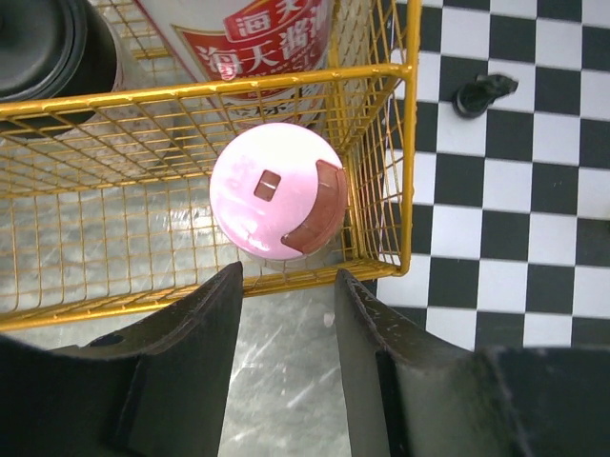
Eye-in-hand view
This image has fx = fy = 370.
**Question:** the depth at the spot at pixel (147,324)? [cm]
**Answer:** 8.8

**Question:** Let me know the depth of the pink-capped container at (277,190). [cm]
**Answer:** 12.8

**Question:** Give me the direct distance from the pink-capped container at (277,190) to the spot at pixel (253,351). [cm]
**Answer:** 17.2

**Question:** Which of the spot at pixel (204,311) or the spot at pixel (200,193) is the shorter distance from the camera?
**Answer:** spot at pixel (204,311)

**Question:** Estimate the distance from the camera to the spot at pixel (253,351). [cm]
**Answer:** 26.6

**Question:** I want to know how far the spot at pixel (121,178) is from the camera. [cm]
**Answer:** 24.8

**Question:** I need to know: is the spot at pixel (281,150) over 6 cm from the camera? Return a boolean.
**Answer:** True

